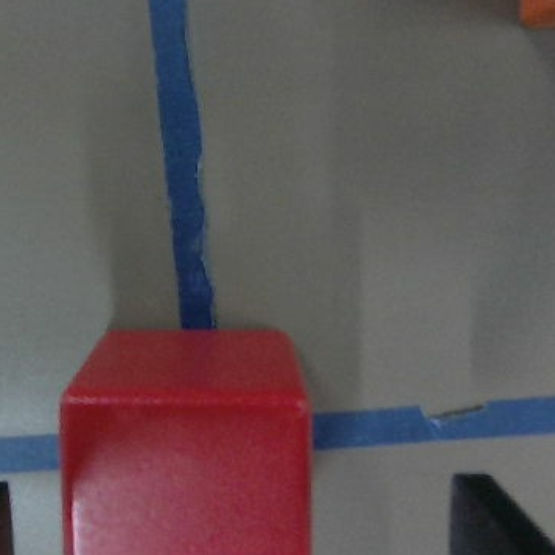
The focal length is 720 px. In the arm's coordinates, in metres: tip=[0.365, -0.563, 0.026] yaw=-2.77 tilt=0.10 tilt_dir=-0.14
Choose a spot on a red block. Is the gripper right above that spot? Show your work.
Red block: at (185, 434)
Going straight down, the gripper lands at: (225, 493)
Error right in the picture ≈ -0.007 m
Error up in the picture ≈ 0.021 m
Picture right, in the arm's axes = (cos(yaw), sin(yaw)) = (cos(-2.77), sin(-2.77)) = (-0.932, -0.363)
Picture up, in the arm's axes = (-sin(yaw), cos(yaw)) = (0.363, -0.932)
Move = error right · picture right + error up · picture up = -0.007 · (-0.932, -0.363) + 0.021 · (0.363, -0.932) = (0.014, -0.017) m
Target = tip + move = (0.365, -0.563) + (0.014, -0.017) = (0.379, -0.580) m
Distance to move = √(0.014² + (-0.017)²) = 0.022 m
Lined up (within 0.02 m)? 0.022 ≥ 0.02, so no
